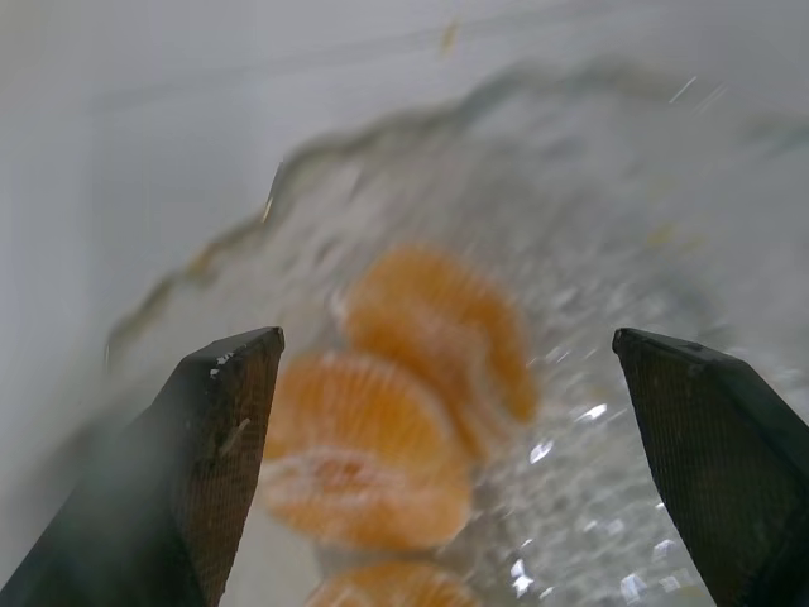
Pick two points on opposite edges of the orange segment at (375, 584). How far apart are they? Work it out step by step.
Physical span ~ 3.9 cm
Opposite edges: (322, 584), (463, 584)
Apparent span = 463 - 322 = 141 px
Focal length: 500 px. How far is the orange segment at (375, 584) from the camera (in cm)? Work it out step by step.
Distance = focal length * physical span / apparent span = 500 * 3.9 / 141 = 13.8 cm
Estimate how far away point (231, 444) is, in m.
0.071
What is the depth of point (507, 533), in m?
0.142
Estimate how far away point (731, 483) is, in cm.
6.6
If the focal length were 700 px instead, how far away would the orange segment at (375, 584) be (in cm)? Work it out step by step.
Distance = focal length * physical span / apparent span = 700 * 3.9 / 141 = 19.4 cm
